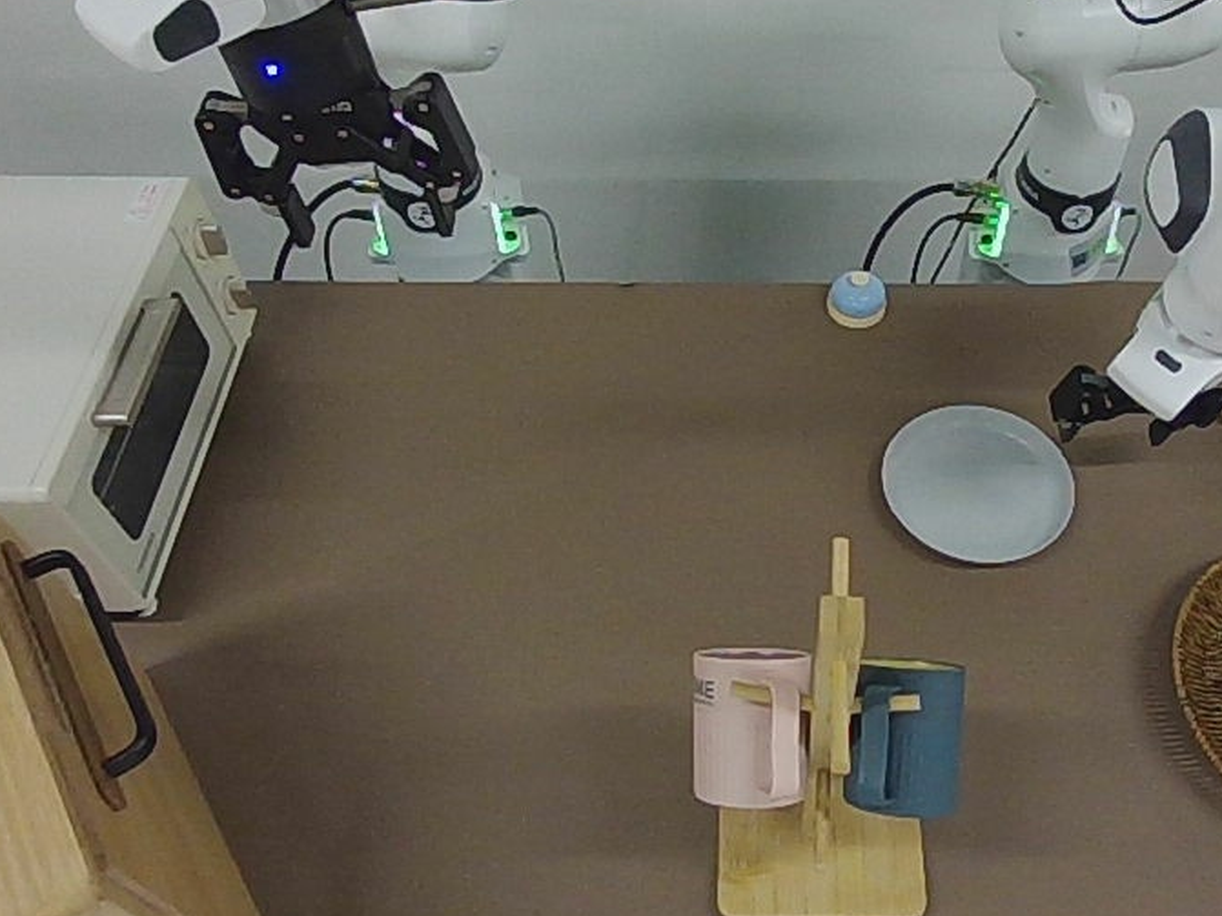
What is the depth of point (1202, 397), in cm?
99.7
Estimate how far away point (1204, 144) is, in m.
0.821
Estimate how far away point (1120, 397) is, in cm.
98.0
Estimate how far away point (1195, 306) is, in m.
0.841
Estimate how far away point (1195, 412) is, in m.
1.029
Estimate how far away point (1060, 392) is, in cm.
100.2
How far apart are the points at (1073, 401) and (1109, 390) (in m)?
0.032
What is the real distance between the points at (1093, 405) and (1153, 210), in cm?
20.0
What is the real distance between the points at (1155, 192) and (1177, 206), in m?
0.042
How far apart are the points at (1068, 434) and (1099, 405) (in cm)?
4.9
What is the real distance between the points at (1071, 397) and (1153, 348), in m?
0.119
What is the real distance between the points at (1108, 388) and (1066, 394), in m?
0.036
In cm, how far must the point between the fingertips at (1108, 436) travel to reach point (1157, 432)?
4.5
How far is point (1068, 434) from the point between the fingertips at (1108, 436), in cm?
5.1
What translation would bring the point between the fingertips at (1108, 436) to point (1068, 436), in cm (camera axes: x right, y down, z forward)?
-4.5, 0.1, -2.4
